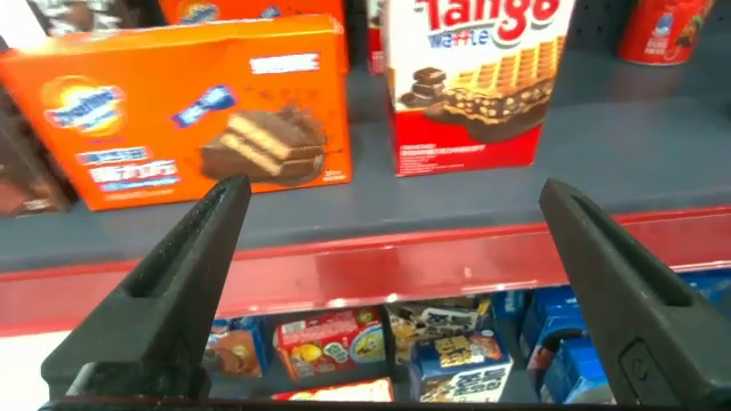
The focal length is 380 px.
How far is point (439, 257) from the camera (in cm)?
21.8
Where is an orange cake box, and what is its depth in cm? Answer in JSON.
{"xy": [166, 109], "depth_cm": 21.1}
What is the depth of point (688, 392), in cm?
6.7
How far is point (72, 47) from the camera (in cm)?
19.2
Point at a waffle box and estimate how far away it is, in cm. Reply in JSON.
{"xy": [473, 49], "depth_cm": 20.8}
